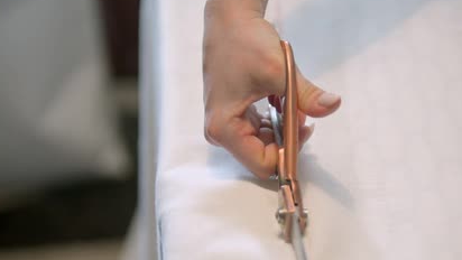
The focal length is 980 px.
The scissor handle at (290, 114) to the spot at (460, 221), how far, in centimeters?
I get 15 centimeters.
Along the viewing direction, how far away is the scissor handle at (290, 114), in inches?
Depth: 28 inches.
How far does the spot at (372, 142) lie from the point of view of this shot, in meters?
Looks like 0.79 meters.
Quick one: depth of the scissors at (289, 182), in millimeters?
I'd estimate 721 millimeters.
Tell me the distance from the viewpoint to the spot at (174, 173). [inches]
Maybe 30 inches.
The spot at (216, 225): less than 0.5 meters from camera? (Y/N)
N
